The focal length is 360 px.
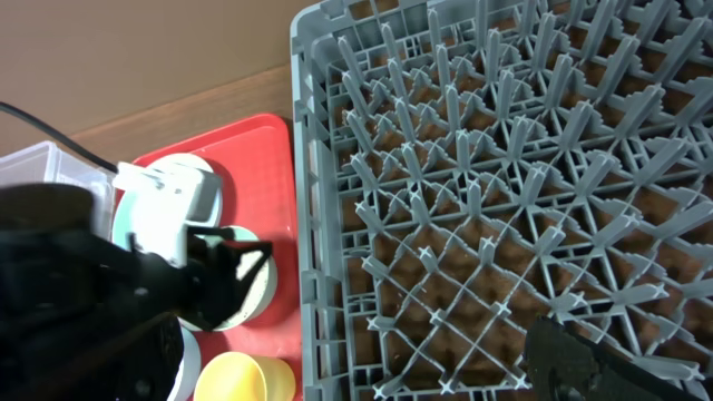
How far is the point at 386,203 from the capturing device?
42.0 cm

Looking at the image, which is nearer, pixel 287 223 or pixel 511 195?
pixel 511 195

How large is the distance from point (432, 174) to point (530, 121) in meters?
0.115

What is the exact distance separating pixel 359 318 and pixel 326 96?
28.7 centimetres

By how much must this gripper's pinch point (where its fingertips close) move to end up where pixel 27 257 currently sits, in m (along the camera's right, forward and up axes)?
(-0.161, 0.083, 0.006)

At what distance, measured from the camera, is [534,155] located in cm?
38.2

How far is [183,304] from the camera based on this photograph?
280 mm

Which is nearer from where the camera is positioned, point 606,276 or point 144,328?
point 144,328

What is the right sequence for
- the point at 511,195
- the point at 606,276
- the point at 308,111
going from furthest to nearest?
1. the point at 308,111
2. the point at 511,195
3. the point at 606,276

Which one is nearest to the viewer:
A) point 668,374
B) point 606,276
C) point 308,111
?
point 668,374

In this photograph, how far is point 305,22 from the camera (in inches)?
17.51

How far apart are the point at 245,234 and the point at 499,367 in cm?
29.8

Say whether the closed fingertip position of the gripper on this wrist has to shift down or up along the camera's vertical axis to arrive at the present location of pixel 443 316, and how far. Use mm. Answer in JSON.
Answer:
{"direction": "down", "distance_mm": 81}

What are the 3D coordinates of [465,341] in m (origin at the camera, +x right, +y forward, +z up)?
(0.109, 0.349, -0.137)

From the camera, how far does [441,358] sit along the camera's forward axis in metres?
0.351

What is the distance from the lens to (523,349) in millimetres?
333

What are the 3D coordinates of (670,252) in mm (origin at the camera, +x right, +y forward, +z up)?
(283, 318, -47)

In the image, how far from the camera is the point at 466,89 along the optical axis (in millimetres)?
438

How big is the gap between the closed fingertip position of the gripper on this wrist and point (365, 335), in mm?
310

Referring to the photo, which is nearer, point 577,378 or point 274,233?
point 577,378

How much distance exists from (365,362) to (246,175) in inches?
11.45

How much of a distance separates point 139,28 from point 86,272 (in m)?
0.400

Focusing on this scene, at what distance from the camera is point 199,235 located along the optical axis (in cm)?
33.4

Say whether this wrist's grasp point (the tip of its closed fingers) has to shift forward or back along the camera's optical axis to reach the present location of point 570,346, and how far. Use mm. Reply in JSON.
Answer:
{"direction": "back", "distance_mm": 19}

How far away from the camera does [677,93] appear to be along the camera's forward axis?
0.358 metres

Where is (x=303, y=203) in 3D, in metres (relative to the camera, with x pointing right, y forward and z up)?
(-0.047, 0.351, -0.003)

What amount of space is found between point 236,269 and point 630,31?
19.11 inches
